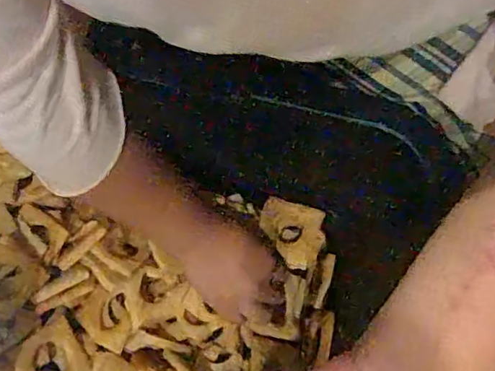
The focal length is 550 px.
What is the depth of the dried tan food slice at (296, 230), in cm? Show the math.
Edge pixels: (291, 202), (291, 269)
Real span: about 6.6 cm
Span in pixels = 269 - 202 = 67 px
Distance from the camera = focal length * real span / span in pixels = 550 * 6.6 / 67 = 54.2 cm
